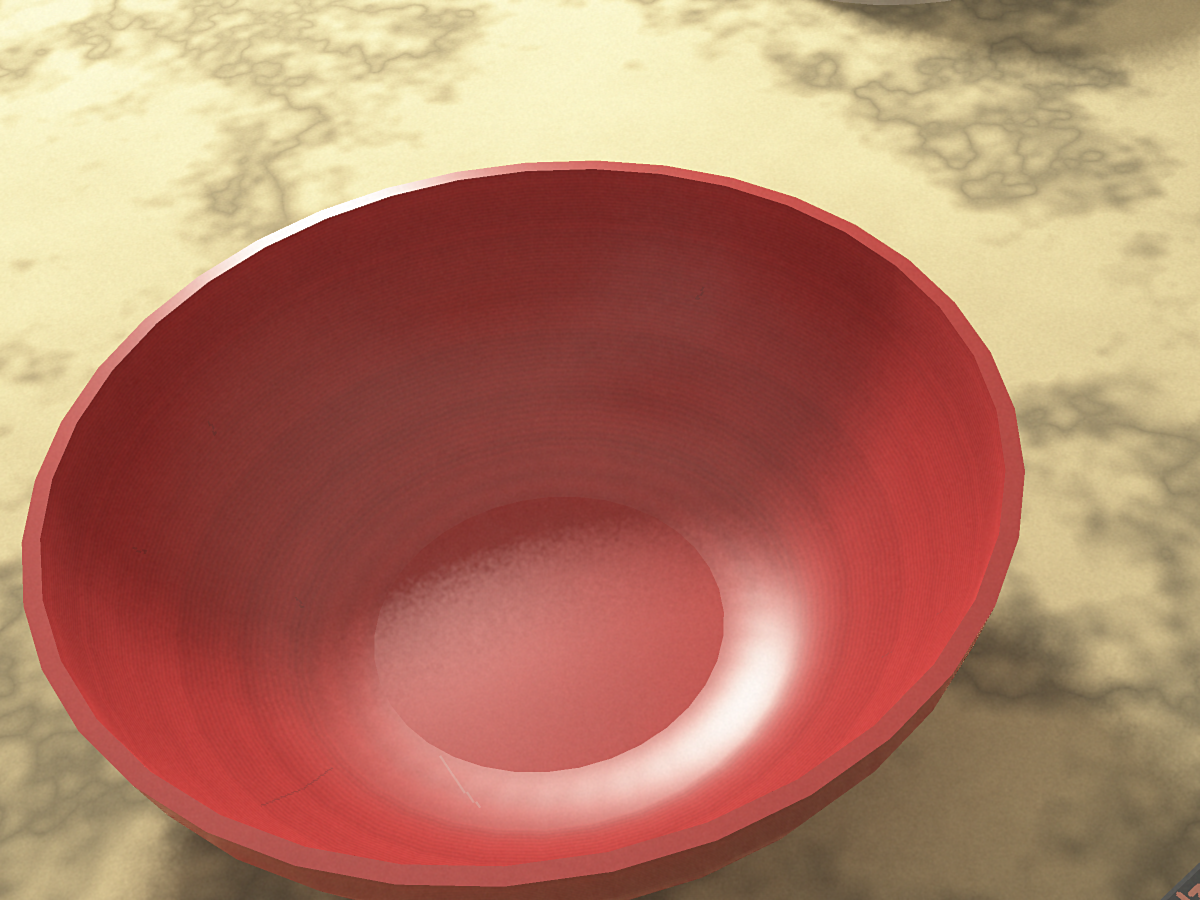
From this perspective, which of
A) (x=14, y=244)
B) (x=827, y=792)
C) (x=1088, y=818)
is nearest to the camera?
(x=827, y=792)

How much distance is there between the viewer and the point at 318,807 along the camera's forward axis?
264 millimetres

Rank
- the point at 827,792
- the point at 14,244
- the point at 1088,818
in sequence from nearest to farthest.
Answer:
the point at 827,792
the point at 1088,818
the point at 14,244

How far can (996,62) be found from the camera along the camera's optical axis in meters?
0.43

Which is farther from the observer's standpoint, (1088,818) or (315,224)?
(315,224)

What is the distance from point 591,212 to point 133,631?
123 millimetres

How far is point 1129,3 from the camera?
0.45 meters

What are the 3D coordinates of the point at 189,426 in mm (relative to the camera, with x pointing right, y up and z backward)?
(-78, 4, -305)

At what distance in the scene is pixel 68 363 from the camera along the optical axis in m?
0.37

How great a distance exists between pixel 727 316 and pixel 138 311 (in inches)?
5.92

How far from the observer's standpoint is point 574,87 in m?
0.44

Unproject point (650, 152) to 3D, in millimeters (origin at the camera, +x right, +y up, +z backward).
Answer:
(13, 77, -414)

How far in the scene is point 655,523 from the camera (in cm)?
31.5

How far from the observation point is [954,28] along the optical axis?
1.456ft

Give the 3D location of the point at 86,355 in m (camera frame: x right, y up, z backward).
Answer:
(-0.120, 0.022, -0.375)

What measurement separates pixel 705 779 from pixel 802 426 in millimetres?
77

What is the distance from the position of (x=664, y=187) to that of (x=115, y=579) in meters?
0.13

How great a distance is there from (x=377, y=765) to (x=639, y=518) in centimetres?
7.3

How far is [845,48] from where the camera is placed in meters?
0.44

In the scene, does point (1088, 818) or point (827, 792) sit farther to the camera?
point (1088, 818)

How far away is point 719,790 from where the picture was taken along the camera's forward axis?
10.38 inches

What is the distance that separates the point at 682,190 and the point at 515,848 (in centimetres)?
13.4

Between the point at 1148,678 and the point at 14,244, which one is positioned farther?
the point at 14,244
